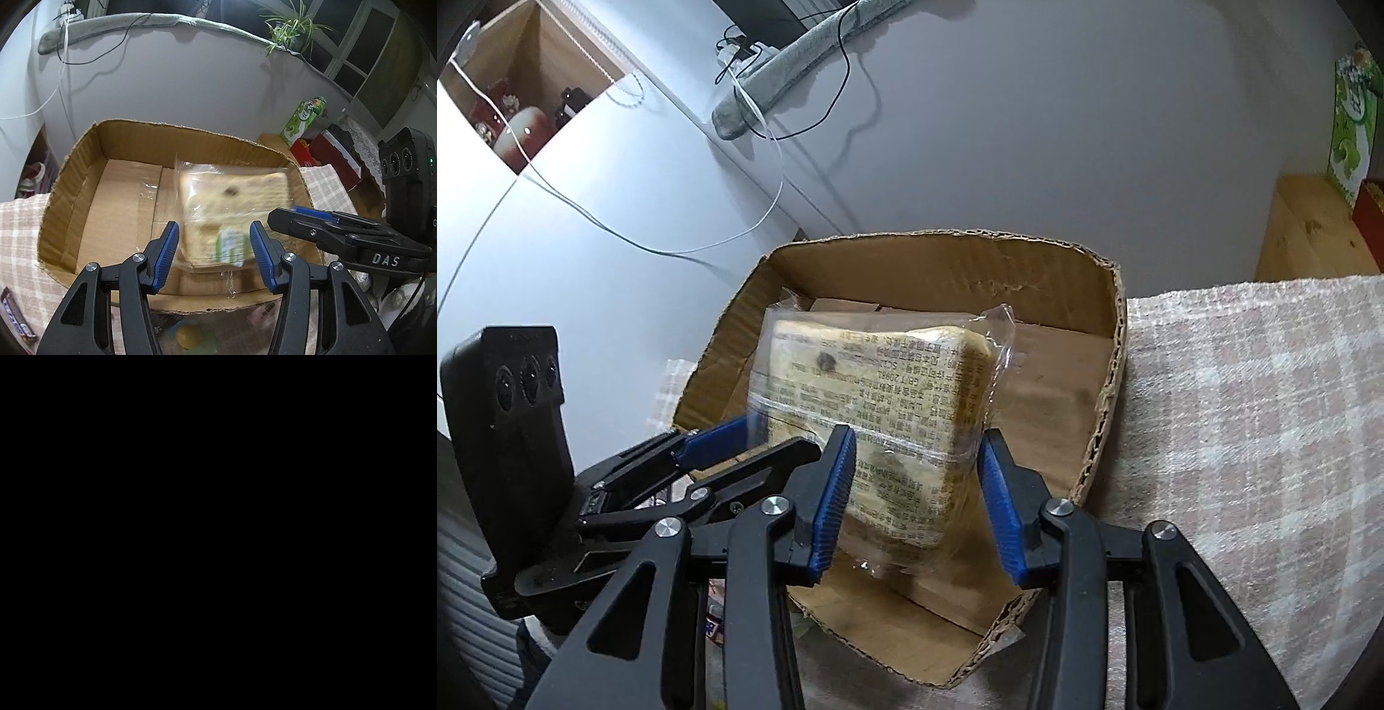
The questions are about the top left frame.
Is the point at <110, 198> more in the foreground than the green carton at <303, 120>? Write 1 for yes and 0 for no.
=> 1
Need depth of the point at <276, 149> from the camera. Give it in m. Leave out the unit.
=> 0.799
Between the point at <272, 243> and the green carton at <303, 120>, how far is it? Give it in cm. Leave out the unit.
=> 82.8
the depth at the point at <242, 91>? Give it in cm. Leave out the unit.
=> 57.3
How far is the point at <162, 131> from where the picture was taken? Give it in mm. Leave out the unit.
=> 180
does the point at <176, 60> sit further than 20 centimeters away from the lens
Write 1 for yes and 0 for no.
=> 1
